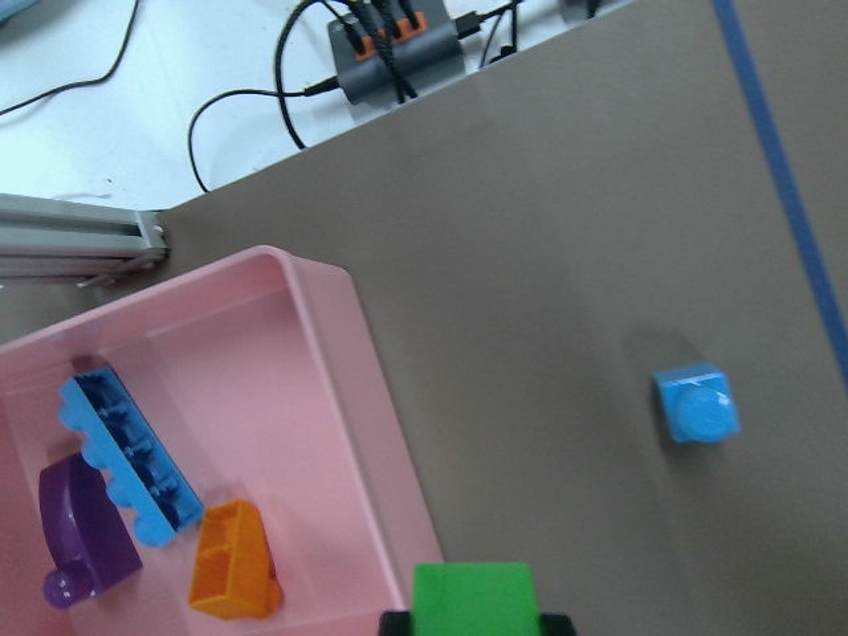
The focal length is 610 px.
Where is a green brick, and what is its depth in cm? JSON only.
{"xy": [460, 599], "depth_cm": 15.2}
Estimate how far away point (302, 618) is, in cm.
42.0
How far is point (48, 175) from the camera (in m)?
0.576
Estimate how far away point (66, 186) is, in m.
0.571
